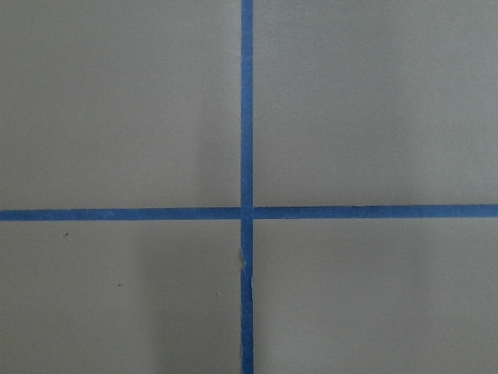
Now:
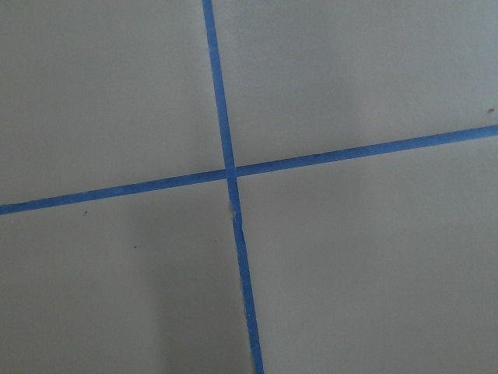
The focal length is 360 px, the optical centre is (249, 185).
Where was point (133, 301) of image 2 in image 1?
[108, 351]
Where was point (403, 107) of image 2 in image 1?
[473, 164]
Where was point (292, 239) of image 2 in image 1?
[311, 307]
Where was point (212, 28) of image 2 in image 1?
[248, 32]
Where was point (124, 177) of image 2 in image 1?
[117, 198]
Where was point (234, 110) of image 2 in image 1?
[262, 136]
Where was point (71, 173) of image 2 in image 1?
[56, 184]
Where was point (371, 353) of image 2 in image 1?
out of view
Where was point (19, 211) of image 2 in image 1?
out of view
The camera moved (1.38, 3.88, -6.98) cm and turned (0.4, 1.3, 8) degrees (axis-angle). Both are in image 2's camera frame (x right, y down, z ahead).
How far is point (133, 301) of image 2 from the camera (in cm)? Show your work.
In image 1: (108, 351)
Lens distortion: small
With the camera's turn undone = (108, 351) rotated by (-0.4, -1.3, -8) degrees = (123, 374)
Shift in y = 374 - 301 = 73 px
Pixels from centre = 374 - 185 = 189 px
Depth = (focal length * move down - pixels from centre * move ahead) / shift = (360 * 3.88 - 189 * (-6.98)) / 73 = (1396.8 - (-1319.22)) / 73 = 2716.02 / 73 = 37.2 cm
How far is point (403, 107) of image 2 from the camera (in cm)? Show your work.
In image 1: (473, 164)
Lens distortion: small
With the camera's turn undone = (473, 164) rotated by (-0.4, -1.3, -8) degrees = (457, 137)
Shift in x = 457 - 403 = 54 px
Pixels from centre = 457 - 249 = 208 px
Depth = (focal length * move right - pixels from centre * move ahead) / shift = (360 * 1.38 - 208 * (-6.98)) / 54 = (496.8 - (-1451.84)) / 54 = 1948.64 / 54 = 36.1 cm
